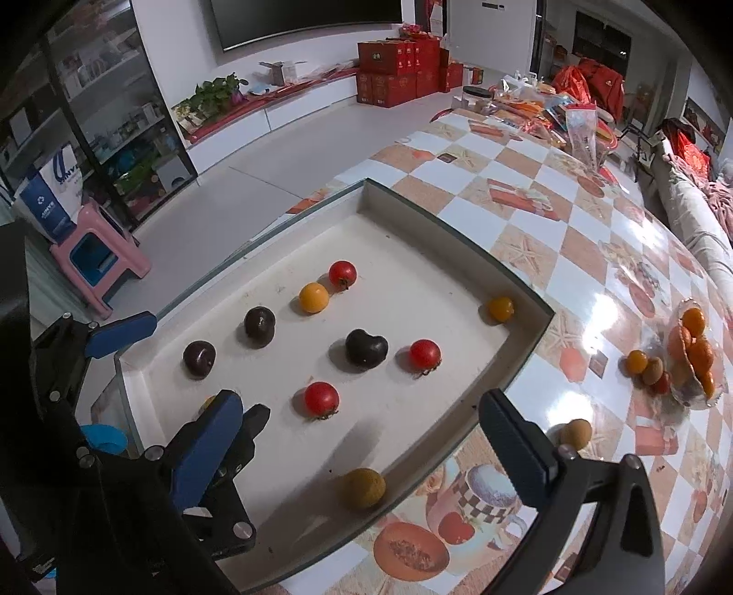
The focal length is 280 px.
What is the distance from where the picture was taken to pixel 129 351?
17.5 cm

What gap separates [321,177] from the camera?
1258mm

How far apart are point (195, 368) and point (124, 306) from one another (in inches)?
49.65

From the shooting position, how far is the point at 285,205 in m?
1.175

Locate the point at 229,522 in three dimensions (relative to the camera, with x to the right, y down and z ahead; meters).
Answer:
(-0.047, 0.075, 0.072)

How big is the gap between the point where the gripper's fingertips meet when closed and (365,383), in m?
0.059

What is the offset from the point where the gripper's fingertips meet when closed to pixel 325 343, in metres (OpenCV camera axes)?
(-0.026, -0.014, 0.074)

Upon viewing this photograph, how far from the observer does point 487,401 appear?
0.323 feet

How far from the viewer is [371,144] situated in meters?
1.405

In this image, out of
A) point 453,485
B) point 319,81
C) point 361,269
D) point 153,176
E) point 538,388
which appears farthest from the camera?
point 319,81

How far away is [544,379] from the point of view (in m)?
0.179

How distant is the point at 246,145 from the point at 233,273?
67.04 inches

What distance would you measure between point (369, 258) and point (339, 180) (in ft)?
0.438

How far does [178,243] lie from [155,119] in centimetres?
74.2

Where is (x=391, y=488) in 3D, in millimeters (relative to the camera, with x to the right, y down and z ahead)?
(19, 109, 150)

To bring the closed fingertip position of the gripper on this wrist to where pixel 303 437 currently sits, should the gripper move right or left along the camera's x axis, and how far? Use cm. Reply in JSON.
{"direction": "left", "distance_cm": 3.8}

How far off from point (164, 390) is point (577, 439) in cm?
31.9

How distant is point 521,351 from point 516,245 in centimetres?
11.8

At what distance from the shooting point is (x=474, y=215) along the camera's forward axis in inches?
10.62

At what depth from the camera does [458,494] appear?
14.7 cm

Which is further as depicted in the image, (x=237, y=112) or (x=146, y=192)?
(x=237, y=112)

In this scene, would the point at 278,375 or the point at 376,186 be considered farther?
the point at 376,186

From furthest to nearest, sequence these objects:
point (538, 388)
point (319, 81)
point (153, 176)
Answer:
point (319, 81) > point (153, 176) > point (538, 388)

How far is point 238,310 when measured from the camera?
22.3 centimetres

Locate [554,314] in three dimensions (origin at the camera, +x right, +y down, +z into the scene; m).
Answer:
(0.139, 0.001, 0.167)

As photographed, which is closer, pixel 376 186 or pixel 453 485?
pixel 453 485

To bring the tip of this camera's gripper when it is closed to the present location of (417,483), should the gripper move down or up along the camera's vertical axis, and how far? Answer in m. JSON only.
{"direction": "down", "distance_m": 0.057}
